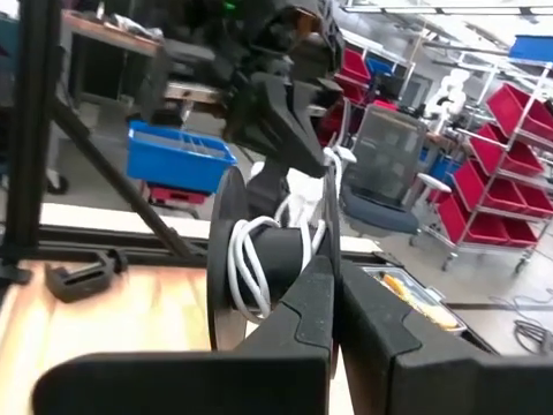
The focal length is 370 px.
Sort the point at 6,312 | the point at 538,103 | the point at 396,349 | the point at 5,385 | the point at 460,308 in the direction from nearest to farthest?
the point at 396,349, the point at 5,385, the point at 6,312, the point at 460,308, the point at 538,103

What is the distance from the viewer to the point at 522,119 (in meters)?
2.706

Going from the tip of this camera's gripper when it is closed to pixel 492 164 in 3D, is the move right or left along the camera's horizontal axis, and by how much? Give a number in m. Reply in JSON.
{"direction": "right", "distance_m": 1.710}

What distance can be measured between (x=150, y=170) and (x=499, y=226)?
2987mm

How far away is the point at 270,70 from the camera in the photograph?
27.4cm

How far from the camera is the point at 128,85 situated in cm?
316.3

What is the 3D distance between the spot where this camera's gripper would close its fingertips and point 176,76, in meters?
0.184

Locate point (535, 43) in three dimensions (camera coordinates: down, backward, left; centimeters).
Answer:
(-127.3, -275.3, -200.4)

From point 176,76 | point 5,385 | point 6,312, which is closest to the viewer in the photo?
point 176,76

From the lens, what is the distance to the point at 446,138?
11.088ft

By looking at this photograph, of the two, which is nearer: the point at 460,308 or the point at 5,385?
the point at 5,385

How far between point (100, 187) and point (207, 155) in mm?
851

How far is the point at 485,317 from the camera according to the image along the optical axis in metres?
2.515

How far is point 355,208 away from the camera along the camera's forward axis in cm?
220.0

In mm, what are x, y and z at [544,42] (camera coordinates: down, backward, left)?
(-1254, -2687, -2029)

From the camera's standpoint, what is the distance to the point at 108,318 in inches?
19.11

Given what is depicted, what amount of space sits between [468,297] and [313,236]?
3050 millimetres

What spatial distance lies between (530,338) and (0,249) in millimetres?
2946

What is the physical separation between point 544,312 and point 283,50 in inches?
137.44

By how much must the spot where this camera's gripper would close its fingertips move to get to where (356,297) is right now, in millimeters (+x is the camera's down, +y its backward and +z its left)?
(0, 31, 0)

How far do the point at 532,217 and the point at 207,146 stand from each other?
294.2 centimetres

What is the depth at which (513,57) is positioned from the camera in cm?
290.5

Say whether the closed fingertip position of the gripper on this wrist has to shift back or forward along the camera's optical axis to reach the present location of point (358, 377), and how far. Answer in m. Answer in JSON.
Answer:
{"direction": "back", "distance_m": 0.033}

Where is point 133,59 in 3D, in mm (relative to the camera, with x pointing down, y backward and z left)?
(-1190, -3064, 1148)

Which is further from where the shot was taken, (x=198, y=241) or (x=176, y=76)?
(x=198, y=241)

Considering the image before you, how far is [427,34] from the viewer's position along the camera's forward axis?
16.803ft
